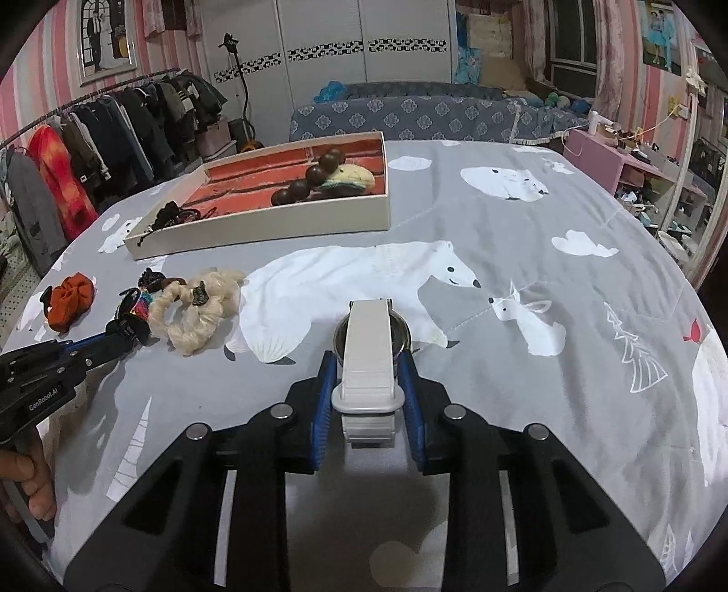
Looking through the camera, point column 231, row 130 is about 2.6 metres away.
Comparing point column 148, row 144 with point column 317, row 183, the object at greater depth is point column 148, row 144.
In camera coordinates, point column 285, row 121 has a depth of 2.9 metres.
